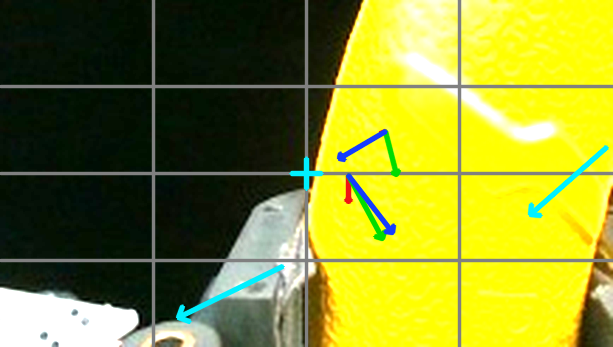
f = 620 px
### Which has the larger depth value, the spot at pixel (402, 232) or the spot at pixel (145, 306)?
The spot at pixel (145, 306)

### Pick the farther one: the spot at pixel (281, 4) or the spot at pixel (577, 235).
The spot at pixel (281, 4)

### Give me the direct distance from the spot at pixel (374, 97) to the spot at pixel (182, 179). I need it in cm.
113.0 centimetres

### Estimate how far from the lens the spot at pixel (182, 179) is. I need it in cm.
118.2 centimetres

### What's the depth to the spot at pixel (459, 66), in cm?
7.1 centimetres

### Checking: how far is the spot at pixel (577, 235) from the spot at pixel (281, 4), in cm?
109.7 centimetres

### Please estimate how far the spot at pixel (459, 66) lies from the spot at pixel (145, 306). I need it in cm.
125.1 centimetres

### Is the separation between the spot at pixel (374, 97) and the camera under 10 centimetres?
Yes

